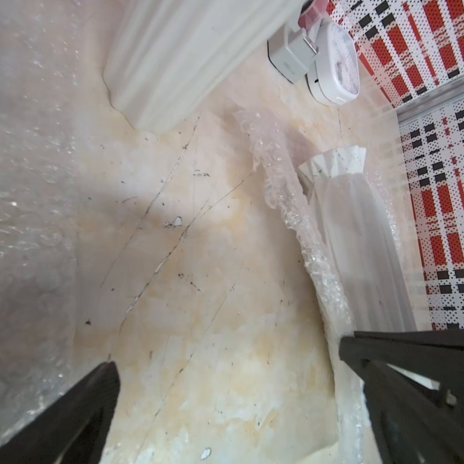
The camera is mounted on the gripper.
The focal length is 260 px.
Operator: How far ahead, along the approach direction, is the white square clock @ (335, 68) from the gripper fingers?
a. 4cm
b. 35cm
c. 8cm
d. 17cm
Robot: b.
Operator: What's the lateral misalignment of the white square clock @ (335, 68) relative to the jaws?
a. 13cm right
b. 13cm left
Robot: a.
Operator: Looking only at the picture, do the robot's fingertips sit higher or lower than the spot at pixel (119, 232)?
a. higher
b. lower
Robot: b.
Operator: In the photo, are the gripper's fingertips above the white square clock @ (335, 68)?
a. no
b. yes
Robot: a.
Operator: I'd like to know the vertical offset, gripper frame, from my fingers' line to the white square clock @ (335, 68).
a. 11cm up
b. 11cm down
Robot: a.
